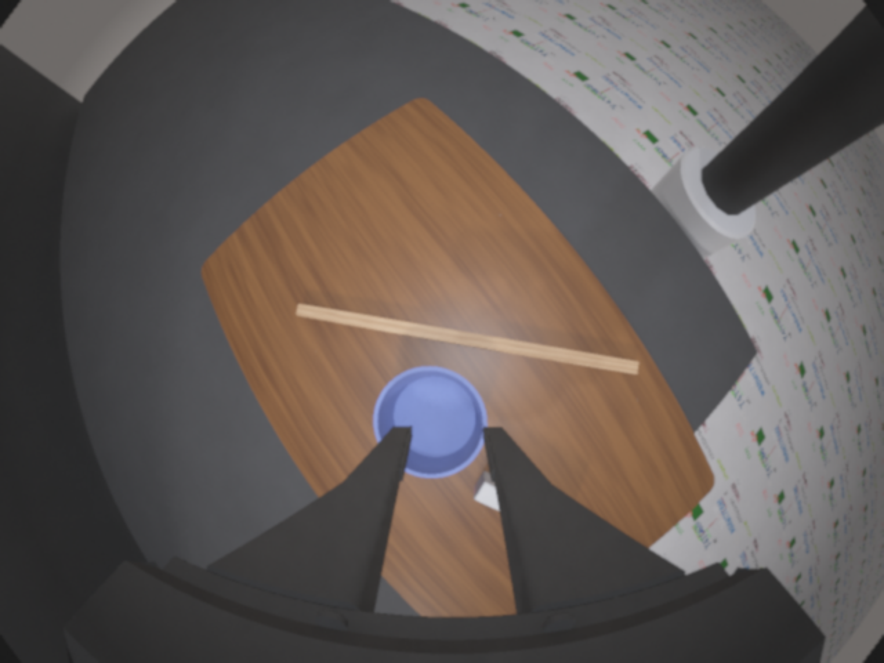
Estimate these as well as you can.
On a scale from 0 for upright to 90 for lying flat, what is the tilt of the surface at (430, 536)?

90°.

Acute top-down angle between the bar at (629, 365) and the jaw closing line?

10°.

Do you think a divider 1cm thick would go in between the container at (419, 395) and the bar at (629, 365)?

Yes.

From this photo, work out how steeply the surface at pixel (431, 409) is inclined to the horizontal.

0°.

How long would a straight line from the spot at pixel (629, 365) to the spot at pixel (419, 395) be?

14cm.

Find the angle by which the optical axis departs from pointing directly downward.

8°.

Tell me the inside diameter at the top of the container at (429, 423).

6cm.

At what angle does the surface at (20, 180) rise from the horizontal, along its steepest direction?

90°.

